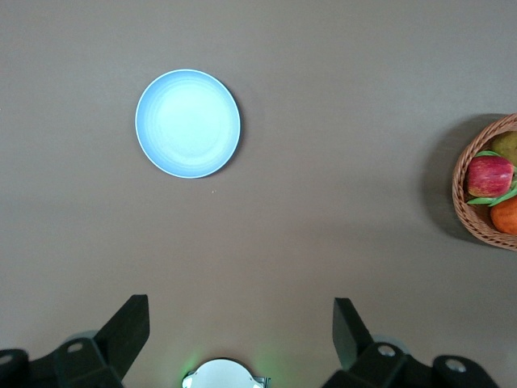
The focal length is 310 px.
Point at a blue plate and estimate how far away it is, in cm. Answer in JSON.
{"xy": [188, 123], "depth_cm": 59.7}
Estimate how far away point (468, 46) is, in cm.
55.3
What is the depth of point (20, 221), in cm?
66.9
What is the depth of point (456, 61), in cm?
56.0
